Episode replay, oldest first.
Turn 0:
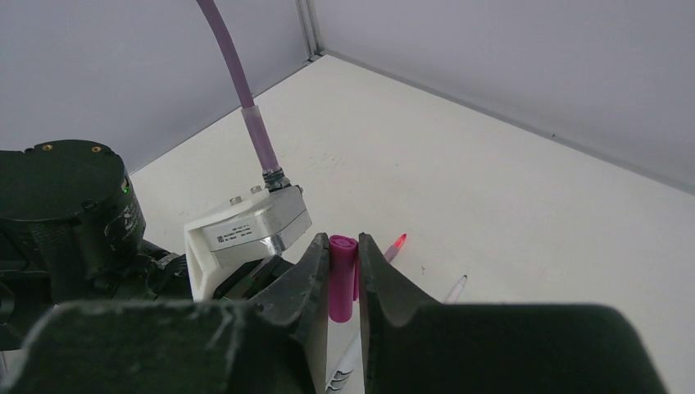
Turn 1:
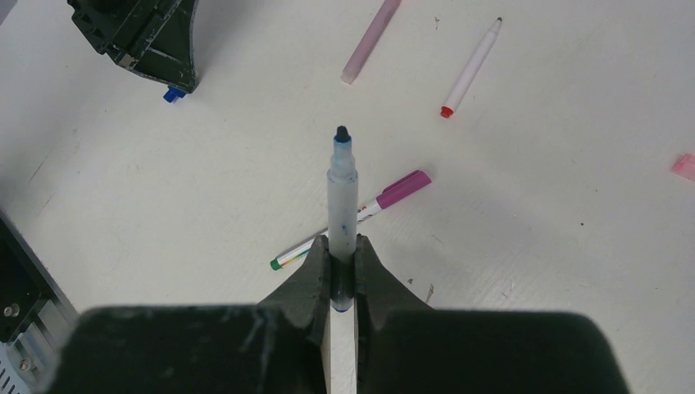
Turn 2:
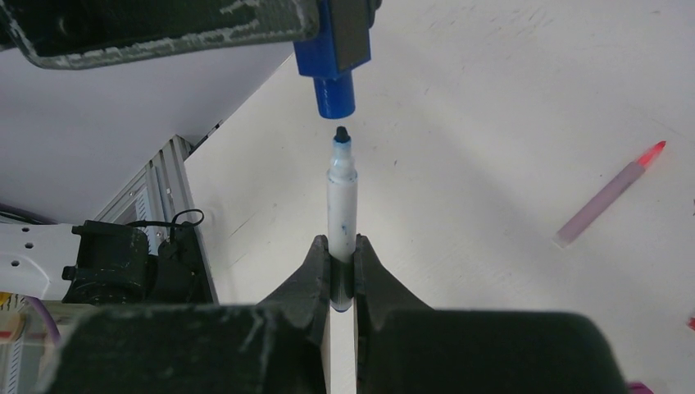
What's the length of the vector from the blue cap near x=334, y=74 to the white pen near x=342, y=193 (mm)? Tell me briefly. Around 36 millimeters, point to point.
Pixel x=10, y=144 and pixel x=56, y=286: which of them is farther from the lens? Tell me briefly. Pixel x=10, y=144, I'd say.
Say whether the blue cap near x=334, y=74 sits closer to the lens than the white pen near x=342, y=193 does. yes
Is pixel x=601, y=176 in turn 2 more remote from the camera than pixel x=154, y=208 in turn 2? no
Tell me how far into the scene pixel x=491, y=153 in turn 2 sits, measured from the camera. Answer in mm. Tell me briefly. Estimated at 328 millimeters.
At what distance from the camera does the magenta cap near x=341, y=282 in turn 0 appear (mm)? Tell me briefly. Depth: 143 millimeters.
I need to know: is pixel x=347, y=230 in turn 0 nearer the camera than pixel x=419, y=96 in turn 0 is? yes
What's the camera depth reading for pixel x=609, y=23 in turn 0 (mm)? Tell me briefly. 398 millimeters.
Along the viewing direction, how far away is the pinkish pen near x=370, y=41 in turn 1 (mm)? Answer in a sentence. The camera is 292 millimeters from the pinkish pen near x=370, y=41 in turn 1.
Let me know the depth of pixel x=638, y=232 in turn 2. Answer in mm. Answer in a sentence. I'd estimate 250 millimeters.
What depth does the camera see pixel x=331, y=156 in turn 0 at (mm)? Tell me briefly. 563 millimeters from the camera.
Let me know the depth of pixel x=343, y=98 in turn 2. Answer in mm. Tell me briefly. 78 millimeters from the camera.
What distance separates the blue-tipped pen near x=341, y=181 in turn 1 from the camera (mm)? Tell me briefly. 97 millimeters from the camera.
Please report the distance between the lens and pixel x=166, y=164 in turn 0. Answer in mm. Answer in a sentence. It's roughly 611 millimeters from the lens.
